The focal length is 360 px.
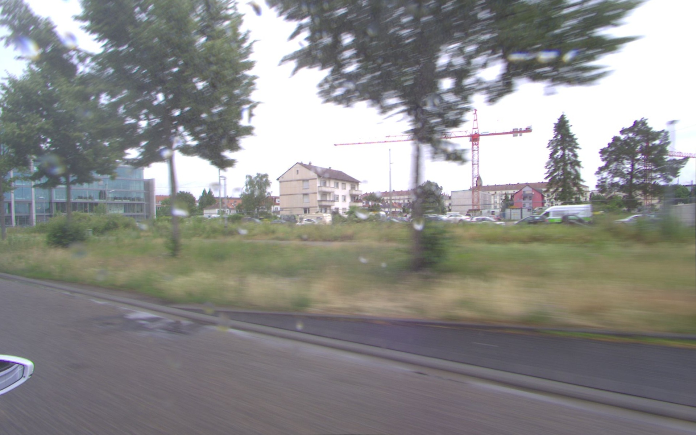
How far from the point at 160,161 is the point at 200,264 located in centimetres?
462

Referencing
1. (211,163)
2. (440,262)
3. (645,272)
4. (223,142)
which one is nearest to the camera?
(645,272)

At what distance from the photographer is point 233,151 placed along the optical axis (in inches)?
561

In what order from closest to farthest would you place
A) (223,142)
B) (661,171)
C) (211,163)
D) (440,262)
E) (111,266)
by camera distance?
(440,262), (111,266), (223,142), (211,163), (661,171)

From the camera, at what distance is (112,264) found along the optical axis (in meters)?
11.7

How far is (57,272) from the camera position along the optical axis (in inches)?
396

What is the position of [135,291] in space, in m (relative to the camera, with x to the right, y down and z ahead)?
(-4.77, 1.45, 7.98)

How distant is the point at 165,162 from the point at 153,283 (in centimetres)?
707

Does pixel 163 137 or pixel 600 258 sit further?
pixel 163 137

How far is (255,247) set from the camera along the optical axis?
16517 mm

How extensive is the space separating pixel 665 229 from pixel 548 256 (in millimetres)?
7608

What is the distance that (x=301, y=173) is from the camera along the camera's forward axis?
74.3 meters

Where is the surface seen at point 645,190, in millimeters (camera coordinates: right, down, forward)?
(50490, -5527, 60417)

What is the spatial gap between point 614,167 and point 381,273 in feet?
248

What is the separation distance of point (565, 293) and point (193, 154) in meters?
15.8

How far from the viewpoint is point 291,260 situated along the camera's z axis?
1062cm

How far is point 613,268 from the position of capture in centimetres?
770

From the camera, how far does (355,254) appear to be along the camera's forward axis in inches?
481

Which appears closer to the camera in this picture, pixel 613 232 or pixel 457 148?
pixel 457 148

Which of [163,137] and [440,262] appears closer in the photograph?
[440,262]

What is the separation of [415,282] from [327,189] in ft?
221

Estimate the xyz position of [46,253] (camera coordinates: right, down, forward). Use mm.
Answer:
(-10645, 994, 12533)

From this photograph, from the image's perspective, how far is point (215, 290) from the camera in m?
6.94
